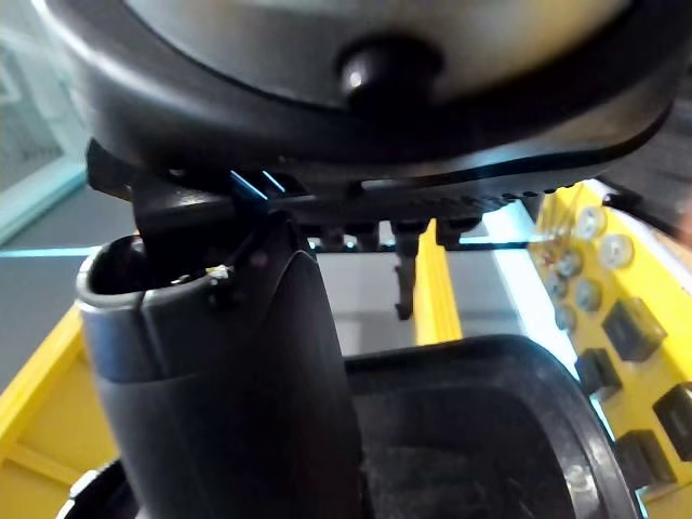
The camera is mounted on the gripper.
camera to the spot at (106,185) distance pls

3.0 in

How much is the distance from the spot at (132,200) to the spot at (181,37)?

1.3 in

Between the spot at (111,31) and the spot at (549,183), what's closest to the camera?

the spot at (111,31)

